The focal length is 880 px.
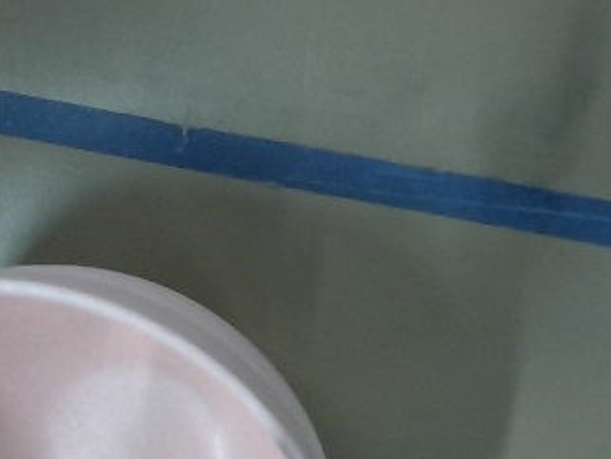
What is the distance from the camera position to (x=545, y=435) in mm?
199

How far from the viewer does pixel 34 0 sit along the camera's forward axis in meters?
0.188

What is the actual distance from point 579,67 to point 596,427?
81 mm

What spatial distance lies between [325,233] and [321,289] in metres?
0.013

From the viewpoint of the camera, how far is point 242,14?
183 millimetres

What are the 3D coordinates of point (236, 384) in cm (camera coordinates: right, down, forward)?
(-1.1, 2.5, 14.5)

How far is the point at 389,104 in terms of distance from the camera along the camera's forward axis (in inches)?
7.23

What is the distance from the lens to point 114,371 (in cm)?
20.6

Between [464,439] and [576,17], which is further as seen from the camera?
[464,439]

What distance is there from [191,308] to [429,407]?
0.059 metres

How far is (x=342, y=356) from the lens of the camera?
0.200 meters

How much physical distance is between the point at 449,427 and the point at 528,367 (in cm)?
2.3

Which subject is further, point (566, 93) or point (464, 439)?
point (464, 439)

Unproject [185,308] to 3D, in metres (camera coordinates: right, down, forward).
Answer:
(-0.025, 0.017, 0.186)

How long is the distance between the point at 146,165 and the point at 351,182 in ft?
0.150

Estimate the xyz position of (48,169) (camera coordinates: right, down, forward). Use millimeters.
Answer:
(-58, -14, 198)

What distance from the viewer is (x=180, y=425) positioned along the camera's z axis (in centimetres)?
20.8

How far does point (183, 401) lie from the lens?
206 millimetres

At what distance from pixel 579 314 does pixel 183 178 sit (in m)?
0.092

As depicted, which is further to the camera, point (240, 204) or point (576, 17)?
point (240, 204)

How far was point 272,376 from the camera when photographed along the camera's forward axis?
0.194m
